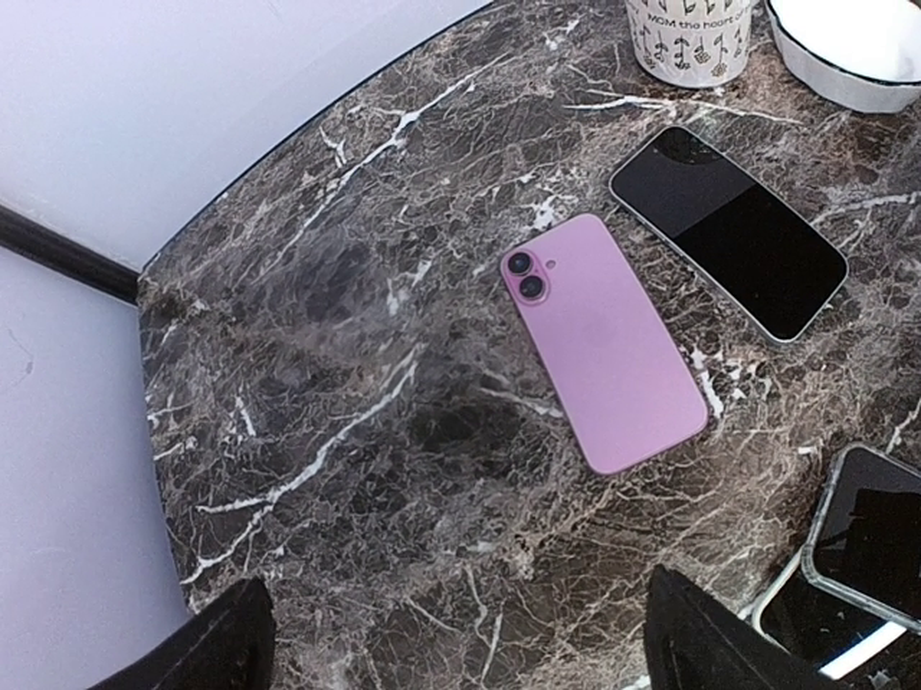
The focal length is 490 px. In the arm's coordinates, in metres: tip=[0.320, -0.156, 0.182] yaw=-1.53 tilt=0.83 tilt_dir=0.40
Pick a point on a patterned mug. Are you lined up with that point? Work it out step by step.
Patterned mug: pixel (688, 42)
Going straight down, the gripper lands at: (577, 548)
Error right in the image ≈ 0.116 m
Error up in the image ≈ 0.279 m
Image right, in the arm's axes = (cos(yaw), sin(yaw)) = (cos(-1.53), sin(-1.53)) = (0.041, -0.999)
Image up, in the arm's axes = (-sin(yaw), cos(yaw)) = (0.999, 0.041)
Move = error right × image right + error up × image up = 0.116 × (0.041, -0.999) + 0.279 × (0.999, 0.041) = (0.283, -0.104) m
New position = tip + move = (0.320, -0.156) + (0.283, -0.104) = (0.603, -0.260) m
Distance to move = √(0.283² + (-0.104)²) = 0.302 m
Lined up (within 0.02 m)? 0.302 ≥ 0.02, so no
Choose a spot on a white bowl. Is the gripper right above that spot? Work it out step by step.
White bowl: pixel (839, 85)
Going straight down, the gripper lands at: (577, 548)
Error right in the image ≈ 0.216 m
Error up in the image ≈ 0.247 m
Image right, in the arm's axes = (cos(yaw), sin(yaw)) = (cos(-1.53), sin(-1.53)) = (0.041, -0.999)
Image up, in the arm's axes = (-sin(yaw), cos(yaw)) = (0.999, 0.041)
Move = error right × image right + error up × image up = 0.216 × (0.041, -0.999) + 0.247 × (0.999, 0.041) = (0.256, -0.206) m
New position = tip + move = (0.320, -0.156) + (0.256, -0.206) = (0.576, -0.362) m
Distance to move = √(0.256² + (-0.206)²) = 0.329 m
Lined up (within 0.02 m)? 0.329 ≥ 0.02, so no
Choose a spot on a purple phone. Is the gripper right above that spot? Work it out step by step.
Purple phone: pixel (631, 398)
Going straight down, the gripper lands at: (577, 548)
Error right in the image ≈ 0.034 m
Error up in the image ≈ 0.076 m
Image right, in the arm's axes = (cos(yaw), sin(yaw)) = (cos(-1.53), sin(-1.53)) = (0.041, -0.999)
Image up, in the arm's axes = (-sin(yaw), cos(yaw)) = (0.999, 0.041)
Move = error right × image right + error up × image up = 0.034 × (0.041, -0.999) + 0.076 × (0.999, 0.041) = (0.077, -0.031) m
New position = tip + move = (0.320, -0.156) + (0.077, -0.031) = (0.397, -0.187) m
Distance to move = √(0.077² + (-0.031)²) = 0.083 m
Lined up (within 0.02 m)? 0.083 ≥ 0.02, so no
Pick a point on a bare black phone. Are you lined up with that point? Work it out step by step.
Bare black phone: pixel (721, 219)
Going straight down, the gripper lands at: (577, 548)
Error right in the image ≈ 0.104 m
Error up in the image ≈ 0.171 m
Image right, in the arm's axes = (cos(yaw), sin(yaw)) = (cos(-1.53), sin(-1.53)) = (0.041, -0.999)
Image up, in the arm's axes = (-sin(yaw), cos(yaw)) = (0.999, 0.041)
Move = error right × image right + error up × image up = 0.104 × (0.041, -0.999) + 0.171 × (0.999, 0.041) = (0.175, -0.097) m
New position = tip + move = (0.320, -0.156) + (0.175, -0.097) = (0.495, -0.253) m
Distance to move = √(0.175² + (-0.097)²) = 0.200 m
Lined up (within 0.02 m)? 0.200 ≥ 0.02, so no
